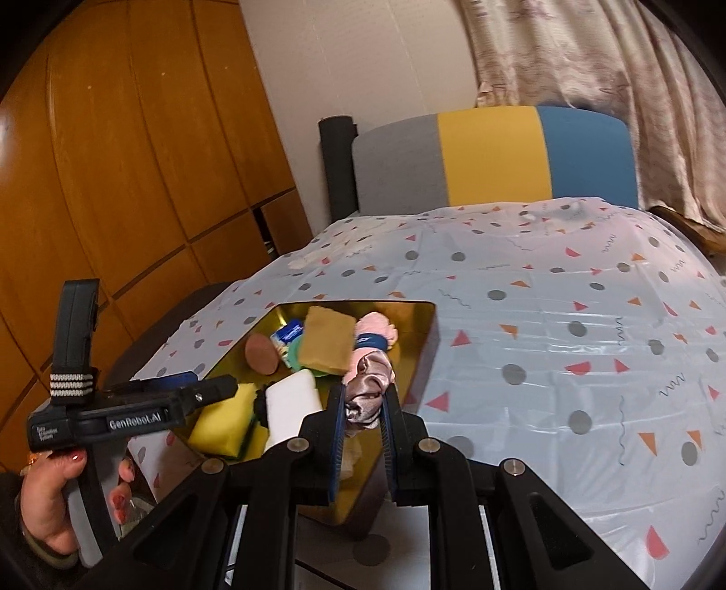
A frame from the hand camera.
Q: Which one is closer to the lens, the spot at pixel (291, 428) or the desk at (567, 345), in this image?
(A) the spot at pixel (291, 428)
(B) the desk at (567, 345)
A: (A) the spot at pixel (291, 428)
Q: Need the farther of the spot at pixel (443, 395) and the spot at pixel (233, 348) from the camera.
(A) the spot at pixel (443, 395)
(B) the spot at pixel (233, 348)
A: (B) the spot at pixel (233, 348)
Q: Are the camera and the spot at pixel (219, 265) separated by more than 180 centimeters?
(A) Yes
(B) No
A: (B) No
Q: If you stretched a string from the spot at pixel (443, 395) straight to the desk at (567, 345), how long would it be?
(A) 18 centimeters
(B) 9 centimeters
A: (A) 18 centimeters
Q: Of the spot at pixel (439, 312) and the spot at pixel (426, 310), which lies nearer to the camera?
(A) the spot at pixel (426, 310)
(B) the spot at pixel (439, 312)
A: (A) the spot at pixel (426, 310)
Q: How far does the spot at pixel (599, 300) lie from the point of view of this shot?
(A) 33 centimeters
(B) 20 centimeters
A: (A) 33 centimeters
